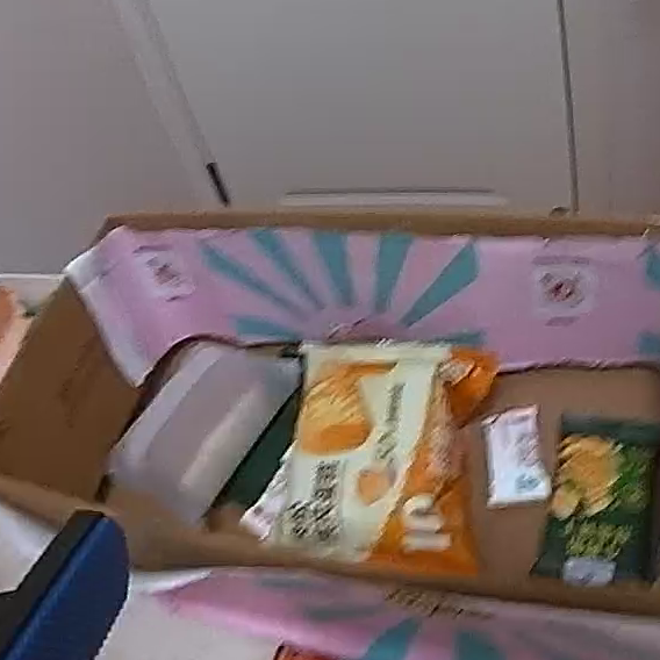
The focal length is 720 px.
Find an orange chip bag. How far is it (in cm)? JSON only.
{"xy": [374, 482], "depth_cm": 29.5}
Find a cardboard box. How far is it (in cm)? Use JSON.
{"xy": [587, 314], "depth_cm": 33.1}
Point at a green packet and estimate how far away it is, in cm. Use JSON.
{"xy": [600, 518], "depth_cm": 29.8}
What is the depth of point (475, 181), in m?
1.33
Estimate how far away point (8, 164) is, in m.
1.00
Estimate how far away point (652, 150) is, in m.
1.19
